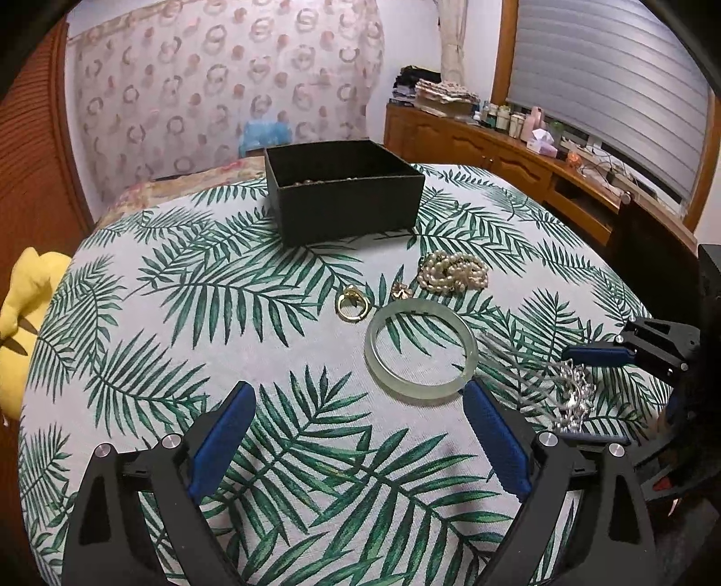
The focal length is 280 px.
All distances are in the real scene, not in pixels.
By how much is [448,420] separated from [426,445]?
19 millimetres

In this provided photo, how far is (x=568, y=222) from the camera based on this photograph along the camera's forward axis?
0.970m

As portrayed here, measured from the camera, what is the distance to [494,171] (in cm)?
121.3

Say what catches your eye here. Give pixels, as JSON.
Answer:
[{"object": "jade bangle", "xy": [422, 350]}]

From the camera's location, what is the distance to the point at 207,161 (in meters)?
1.601

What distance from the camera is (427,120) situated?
1516mm

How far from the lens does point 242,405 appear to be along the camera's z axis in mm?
99

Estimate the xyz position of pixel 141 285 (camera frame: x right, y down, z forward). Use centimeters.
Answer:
(-19.3, -1.9, 18.8)

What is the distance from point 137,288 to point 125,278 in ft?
0.095

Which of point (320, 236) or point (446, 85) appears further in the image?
point (446, 85)

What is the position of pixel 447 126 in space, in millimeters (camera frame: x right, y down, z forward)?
(537, -1114, 1395)

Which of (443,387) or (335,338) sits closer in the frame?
(443,387)

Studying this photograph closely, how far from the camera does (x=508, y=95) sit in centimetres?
129.0

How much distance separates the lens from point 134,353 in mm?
143

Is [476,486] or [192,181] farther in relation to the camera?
[192,181]

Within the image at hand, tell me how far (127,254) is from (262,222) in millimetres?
159

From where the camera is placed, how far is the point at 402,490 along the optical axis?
111 millimetres

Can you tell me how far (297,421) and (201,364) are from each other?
7.0 cm
